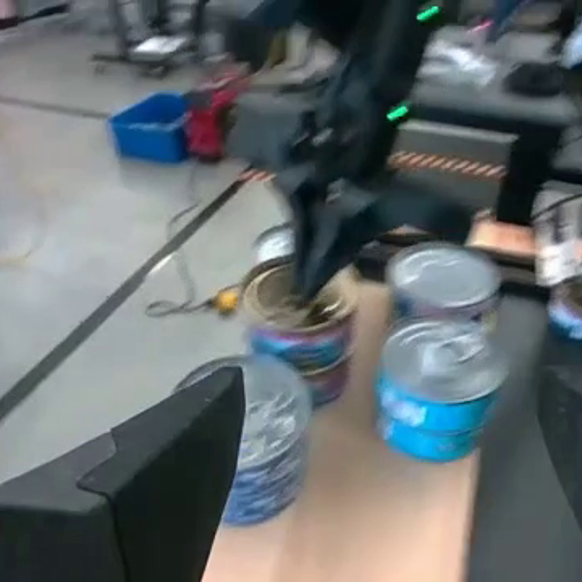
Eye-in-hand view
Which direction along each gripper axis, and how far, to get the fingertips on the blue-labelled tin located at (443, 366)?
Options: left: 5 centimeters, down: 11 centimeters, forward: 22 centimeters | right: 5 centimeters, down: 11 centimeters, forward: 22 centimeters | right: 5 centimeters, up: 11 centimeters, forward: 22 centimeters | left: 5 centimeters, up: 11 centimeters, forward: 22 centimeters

right: 5 centimeters, down: 11 centimeters, forward: 22 centimeters

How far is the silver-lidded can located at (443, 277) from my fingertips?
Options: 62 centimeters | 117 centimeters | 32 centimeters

32 centimeters

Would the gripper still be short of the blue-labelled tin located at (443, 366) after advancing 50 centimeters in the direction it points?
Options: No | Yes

No

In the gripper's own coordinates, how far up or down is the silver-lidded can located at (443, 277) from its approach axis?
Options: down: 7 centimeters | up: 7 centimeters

down: 7 centimeters

